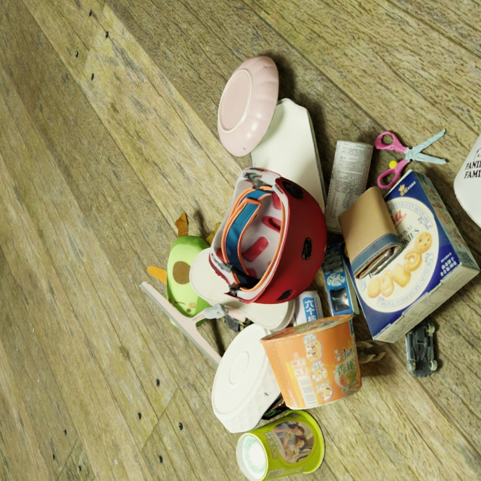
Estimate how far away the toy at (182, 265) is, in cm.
125.6
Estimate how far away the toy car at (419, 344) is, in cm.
89.2
